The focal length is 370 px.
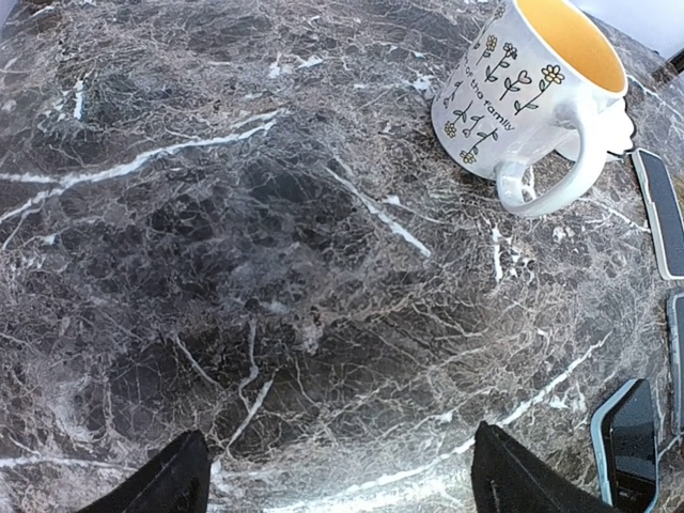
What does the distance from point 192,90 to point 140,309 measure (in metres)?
0.150

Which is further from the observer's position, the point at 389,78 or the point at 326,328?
the point at 389,78

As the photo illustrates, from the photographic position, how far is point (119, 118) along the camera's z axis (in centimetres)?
20.9

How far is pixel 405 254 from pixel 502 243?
0.078 m

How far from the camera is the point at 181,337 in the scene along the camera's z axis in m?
0.185

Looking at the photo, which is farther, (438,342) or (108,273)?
(438,342)

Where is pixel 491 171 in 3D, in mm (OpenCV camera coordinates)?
(107, -59, 229)

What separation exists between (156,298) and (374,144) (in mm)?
168

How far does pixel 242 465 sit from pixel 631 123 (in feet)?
1.412

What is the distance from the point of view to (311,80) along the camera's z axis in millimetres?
243

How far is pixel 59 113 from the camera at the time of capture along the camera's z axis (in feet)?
0.659

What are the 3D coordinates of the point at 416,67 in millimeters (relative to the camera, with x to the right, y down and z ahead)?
(68, -155, 267)

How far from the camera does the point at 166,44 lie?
0.756 feet

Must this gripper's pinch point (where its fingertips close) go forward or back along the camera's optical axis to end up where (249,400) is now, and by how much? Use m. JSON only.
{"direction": "forward", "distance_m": 0.092}

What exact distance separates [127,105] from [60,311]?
14.4 cm

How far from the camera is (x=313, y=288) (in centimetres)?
20.6

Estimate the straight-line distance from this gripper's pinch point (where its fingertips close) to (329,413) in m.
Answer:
0.103

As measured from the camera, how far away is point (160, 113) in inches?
8.47

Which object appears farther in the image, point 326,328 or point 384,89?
point 384,89

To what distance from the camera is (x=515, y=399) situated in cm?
21.3

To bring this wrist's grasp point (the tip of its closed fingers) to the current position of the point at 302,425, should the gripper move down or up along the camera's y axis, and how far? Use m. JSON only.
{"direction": "down", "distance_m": 0.037}

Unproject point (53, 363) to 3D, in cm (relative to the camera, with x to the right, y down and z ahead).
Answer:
(-16.2, 6.1, 16.4)

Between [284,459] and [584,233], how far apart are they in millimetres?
285

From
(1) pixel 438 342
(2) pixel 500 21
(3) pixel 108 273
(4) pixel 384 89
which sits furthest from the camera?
(4) pixel 384 89

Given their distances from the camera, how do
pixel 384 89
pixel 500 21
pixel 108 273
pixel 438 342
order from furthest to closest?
pixel 384 89 → pixel 438 342 → pixel 108 273 → pixel 500 21

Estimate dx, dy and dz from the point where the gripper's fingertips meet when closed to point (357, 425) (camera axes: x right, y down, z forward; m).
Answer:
(0.011, 0.040, 0.099)

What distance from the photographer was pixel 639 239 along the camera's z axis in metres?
0.280
